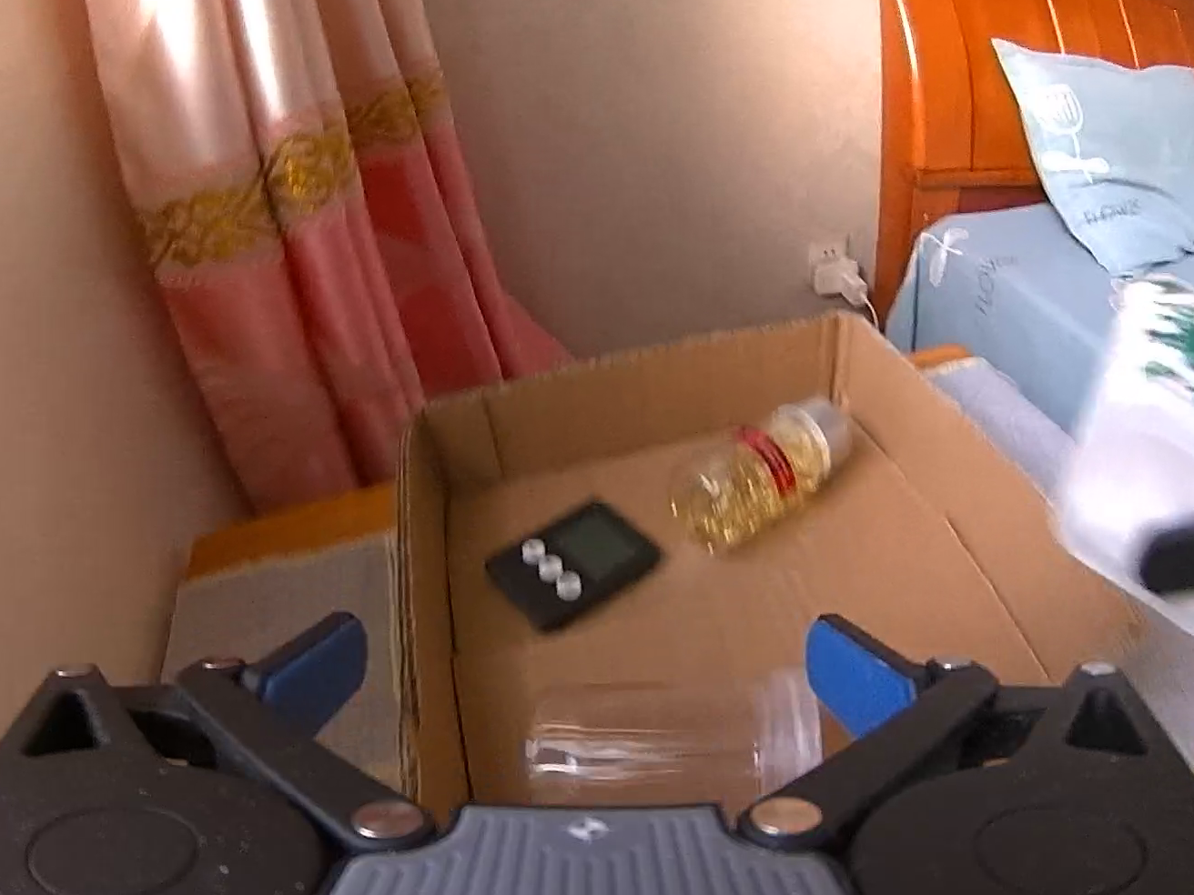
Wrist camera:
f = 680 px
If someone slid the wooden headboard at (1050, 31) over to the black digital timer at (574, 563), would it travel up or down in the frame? Down
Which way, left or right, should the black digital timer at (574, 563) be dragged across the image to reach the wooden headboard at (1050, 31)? Right
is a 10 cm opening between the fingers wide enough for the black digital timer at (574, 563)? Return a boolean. True
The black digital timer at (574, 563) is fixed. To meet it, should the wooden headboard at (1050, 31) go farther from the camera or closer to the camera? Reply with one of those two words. Closer
